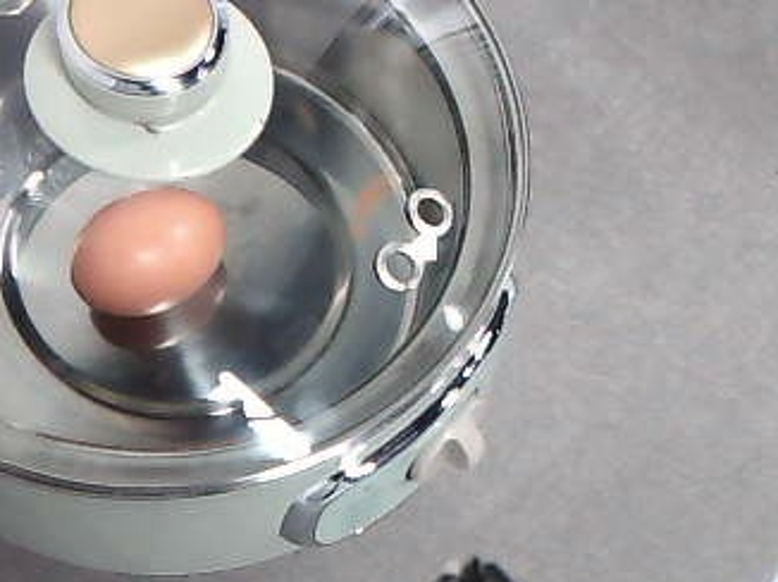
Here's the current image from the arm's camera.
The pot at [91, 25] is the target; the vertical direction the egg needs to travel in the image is up.
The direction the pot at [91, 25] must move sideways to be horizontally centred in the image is right.
